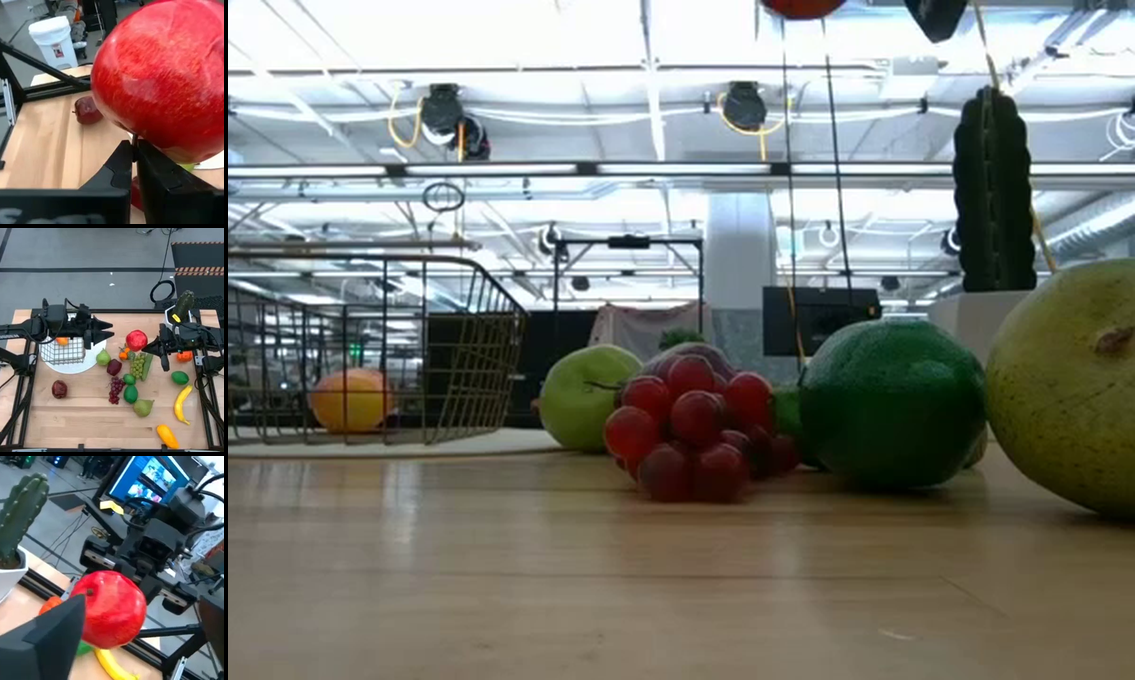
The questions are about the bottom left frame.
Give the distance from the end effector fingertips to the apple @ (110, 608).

I estimate 3 in.

